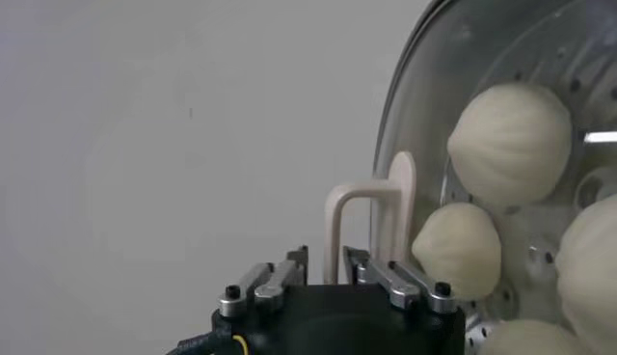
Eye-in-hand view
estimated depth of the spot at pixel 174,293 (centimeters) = 49.1
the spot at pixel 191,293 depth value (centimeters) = 49.2
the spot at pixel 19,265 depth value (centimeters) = 48.7
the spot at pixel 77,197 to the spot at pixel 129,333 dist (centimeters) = 22.6
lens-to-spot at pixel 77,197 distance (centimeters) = 48.1
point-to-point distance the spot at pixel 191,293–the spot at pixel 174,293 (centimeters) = 2.7
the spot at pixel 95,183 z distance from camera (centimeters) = 48.0
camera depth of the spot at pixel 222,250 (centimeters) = 48.9
